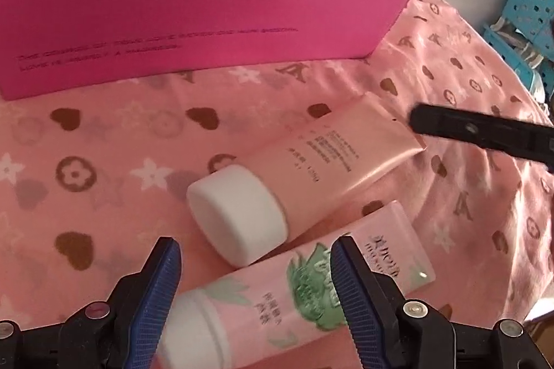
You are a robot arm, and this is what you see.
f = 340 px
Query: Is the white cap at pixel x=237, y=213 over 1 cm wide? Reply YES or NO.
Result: YES.
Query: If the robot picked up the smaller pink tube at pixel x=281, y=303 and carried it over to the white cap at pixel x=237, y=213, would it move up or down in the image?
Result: Up.
